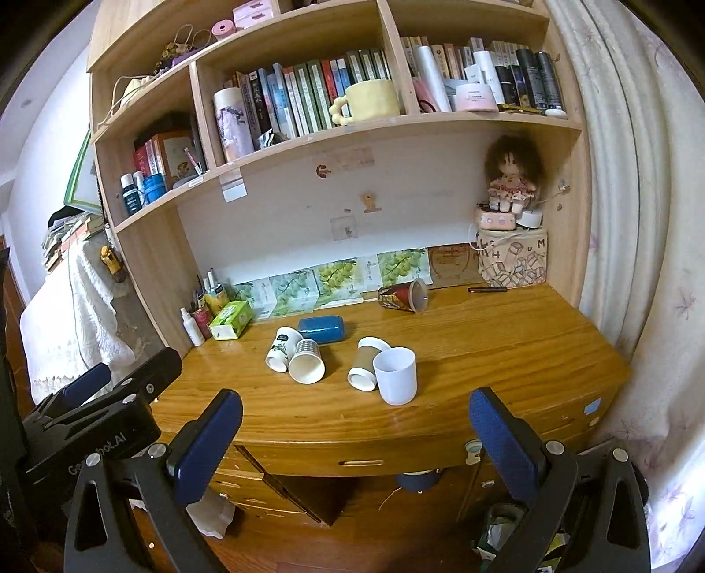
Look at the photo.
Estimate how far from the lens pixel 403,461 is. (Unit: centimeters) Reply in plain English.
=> 44.3 centimeters from the camera.
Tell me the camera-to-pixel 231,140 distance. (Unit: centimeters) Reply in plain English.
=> About 41.2 centimeters.
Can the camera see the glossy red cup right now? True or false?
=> True.
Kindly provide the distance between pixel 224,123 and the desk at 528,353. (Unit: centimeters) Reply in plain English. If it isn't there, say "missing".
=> Around 75.5 centimeters.
